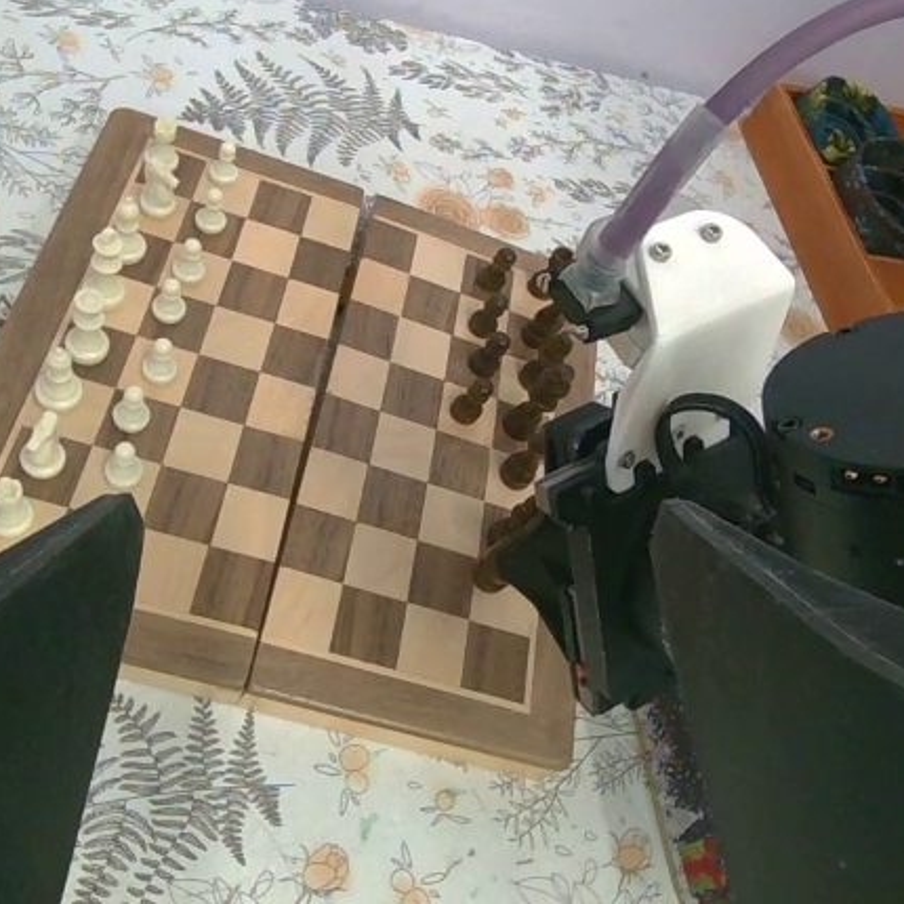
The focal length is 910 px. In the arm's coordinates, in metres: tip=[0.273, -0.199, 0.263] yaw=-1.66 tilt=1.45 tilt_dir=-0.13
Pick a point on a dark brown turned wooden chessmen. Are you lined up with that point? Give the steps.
Dark brown turned wooden chessmen: pixel (486, 316)
Spot straight below the gripper: (195, 793)
Gap right in the picture ≈ 0.115 m
Gap up in the picture ≈ 0.238 m
Picture right, in the arm's axes = (cos(yaw), sin(yaw)) = (cos(-1.66), sin(-1.66)) = (-0.089, -0.996)
Picture up, in the arm's axes = (-sin(yaw), cos(yaw)) = (0.996, -0.089)
Move = gap right × picture right + gap up × picture up = 0.115 × (-0.089, -0.996) + 0.238 × (0.996, -0.089) = (0.227, -0.136) m
Goal = tip + move = (0.273, -0.199) + (0.227, -0.136) = (0.500, -0.335) m
Length of the move = √(0.227² + (-0.136)²) = 0.265 m
Lined up (within 0.02 m)? 0.265 ≥ 0.02, so no
